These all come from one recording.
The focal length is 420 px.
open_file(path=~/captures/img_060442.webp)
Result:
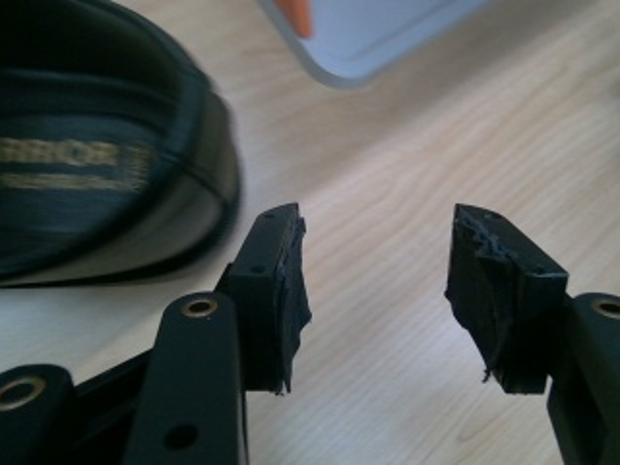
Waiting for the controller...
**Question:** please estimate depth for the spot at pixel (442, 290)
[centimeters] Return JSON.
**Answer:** {"value_cm": 22}

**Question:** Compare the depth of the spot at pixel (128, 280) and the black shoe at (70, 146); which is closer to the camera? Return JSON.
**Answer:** {"value": "black shoe at (70, 146)"}

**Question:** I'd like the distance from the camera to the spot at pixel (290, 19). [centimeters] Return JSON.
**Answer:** {"value_cm": 20}

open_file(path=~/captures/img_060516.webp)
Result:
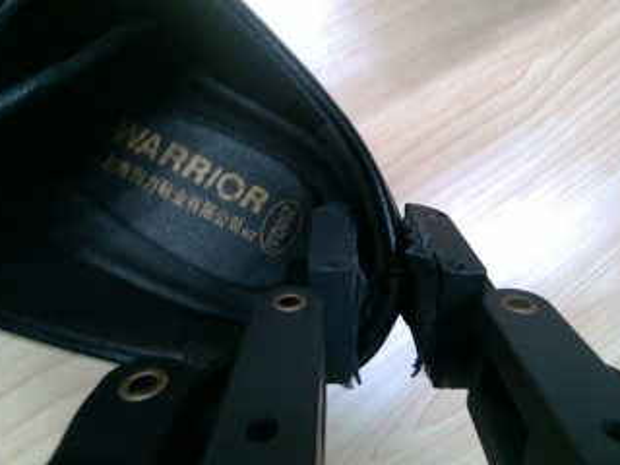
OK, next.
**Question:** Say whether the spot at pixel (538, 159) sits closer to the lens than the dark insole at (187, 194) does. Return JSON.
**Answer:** {"value": false}

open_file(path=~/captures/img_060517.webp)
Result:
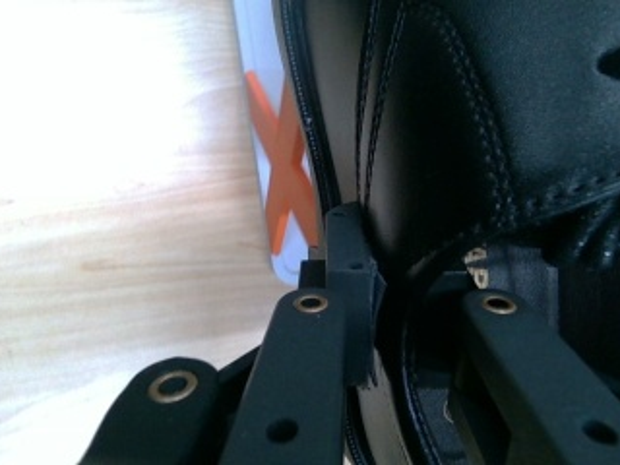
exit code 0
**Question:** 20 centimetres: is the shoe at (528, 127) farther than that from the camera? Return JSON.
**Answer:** {"value": false}

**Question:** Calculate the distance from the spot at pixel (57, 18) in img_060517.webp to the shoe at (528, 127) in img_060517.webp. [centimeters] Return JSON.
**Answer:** {"value_cm": 34}

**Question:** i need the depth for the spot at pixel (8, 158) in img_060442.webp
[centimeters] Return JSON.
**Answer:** {"value_cm": 15}

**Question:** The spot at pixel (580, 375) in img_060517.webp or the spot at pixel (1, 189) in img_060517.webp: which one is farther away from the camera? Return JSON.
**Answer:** {"value": "spot at pixel (1, 189) in img_060517.webp"}

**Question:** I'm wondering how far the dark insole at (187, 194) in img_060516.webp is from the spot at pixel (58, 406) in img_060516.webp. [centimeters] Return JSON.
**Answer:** {"value_cm": 10}

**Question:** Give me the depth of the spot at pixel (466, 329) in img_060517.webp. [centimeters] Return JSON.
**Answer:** {"value_cm": 7}

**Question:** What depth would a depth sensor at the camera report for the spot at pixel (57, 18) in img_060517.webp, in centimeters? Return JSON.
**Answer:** {"value_cm": 30}

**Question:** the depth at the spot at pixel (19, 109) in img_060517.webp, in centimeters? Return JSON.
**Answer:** {"value_cm": 30}

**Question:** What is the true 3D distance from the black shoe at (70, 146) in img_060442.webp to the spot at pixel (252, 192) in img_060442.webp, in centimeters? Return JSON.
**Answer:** {"value_cm": 8}

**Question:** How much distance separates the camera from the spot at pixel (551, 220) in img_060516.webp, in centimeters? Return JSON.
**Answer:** {"value_cm": 21}

